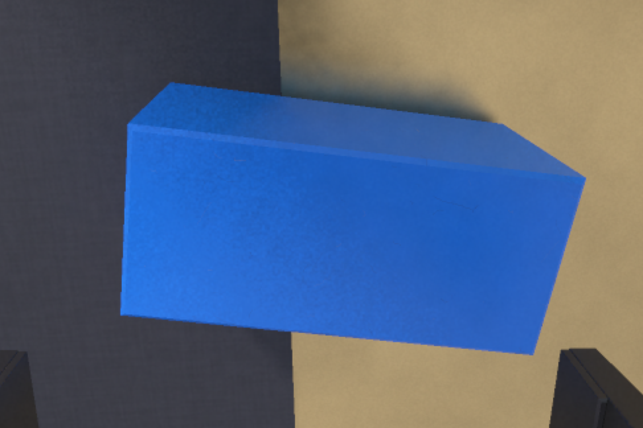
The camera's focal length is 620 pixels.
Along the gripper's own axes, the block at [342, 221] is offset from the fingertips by 0.010 metres to the right, 0.026 metres up and 0.024 metres forward.
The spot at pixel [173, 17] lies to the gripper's left.
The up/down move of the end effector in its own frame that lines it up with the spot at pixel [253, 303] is 0.007 metres up.
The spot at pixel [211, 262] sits 0.035 metres from the gripper's fingertips.
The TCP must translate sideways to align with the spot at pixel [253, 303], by 0.009 metres to the left.
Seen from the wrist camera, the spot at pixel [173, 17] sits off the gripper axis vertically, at 0.067 metres up.
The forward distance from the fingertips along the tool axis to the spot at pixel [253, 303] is 0.025 metres.
